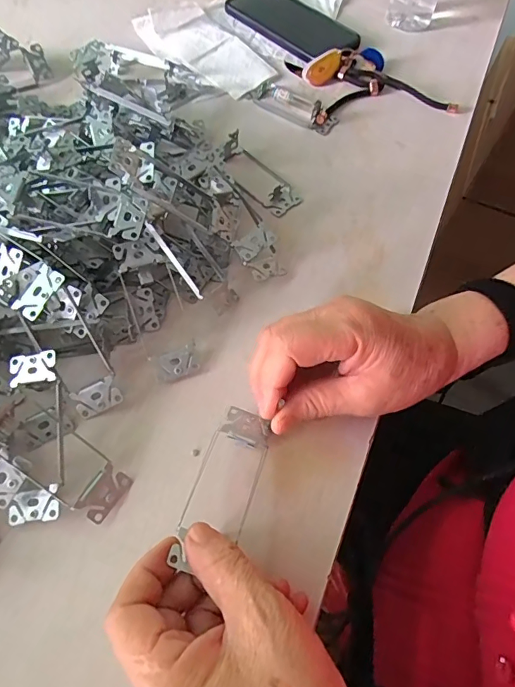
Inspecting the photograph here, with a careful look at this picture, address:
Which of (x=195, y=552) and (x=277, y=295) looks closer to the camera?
(x=195, y=552)

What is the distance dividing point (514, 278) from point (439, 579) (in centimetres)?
22.2

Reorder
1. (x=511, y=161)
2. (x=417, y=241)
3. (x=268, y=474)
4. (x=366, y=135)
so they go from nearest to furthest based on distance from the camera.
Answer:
(x=268, y=474) < (x=417, y=241) < (x=366, y=135) < (x=511, y=161)

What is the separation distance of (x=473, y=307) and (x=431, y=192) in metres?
0.169

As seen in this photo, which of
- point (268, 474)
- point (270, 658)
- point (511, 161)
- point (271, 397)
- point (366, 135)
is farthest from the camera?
point (511, 161)

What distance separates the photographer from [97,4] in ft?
1.801

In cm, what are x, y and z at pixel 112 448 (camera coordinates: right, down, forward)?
(-9.9, 7.2, 30.1)

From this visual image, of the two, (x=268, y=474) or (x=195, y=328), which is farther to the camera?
(x=195, y=328)

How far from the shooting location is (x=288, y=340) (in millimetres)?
256

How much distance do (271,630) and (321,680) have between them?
0.029 meters

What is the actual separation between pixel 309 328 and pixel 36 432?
19.6 centimetres

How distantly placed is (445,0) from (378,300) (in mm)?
457

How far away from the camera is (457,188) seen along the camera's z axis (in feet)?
2.797

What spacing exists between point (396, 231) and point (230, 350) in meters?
0.188

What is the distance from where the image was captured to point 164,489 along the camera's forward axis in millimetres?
293

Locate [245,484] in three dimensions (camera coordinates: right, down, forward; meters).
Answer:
(-0.008, 0.095, 0.296)

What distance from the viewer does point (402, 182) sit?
426 millimetres

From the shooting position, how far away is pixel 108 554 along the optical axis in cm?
27.0

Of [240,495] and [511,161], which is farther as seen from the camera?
[511,161]

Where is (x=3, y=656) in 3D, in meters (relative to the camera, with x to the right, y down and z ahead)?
(-0.142, 0.175, 0.248)

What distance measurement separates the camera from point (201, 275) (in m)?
0.360

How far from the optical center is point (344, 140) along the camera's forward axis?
17.78 inches

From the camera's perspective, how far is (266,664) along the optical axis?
0.191 metres
